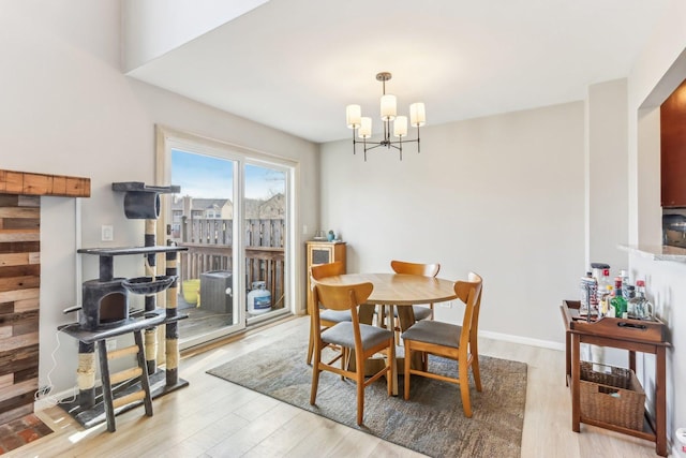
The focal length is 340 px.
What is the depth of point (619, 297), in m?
2.078
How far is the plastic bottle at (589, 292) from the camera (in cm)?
227.9
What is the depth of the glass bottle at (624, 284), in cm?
218.7
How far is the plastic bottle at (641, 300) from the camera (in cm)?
204.1
